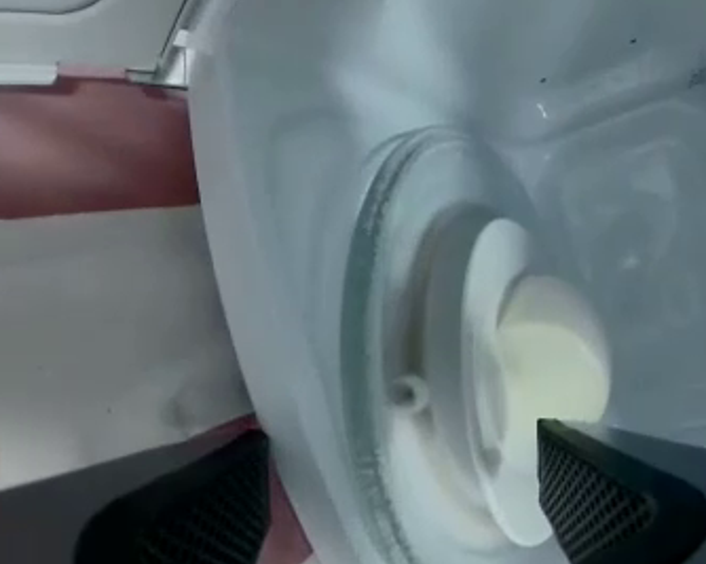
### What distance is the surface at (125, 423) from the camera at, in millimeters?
83

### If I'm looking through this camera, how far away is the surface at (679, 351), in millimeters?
177

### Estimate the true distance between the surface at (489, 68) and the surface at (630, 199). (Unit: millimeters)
163

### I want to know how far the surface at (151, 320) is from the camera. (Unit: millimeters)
95

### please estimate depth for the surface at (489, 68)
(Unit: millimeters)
144

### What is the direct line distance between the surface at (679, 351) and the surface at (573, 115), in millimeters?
212

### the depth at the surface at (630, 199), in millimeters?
191

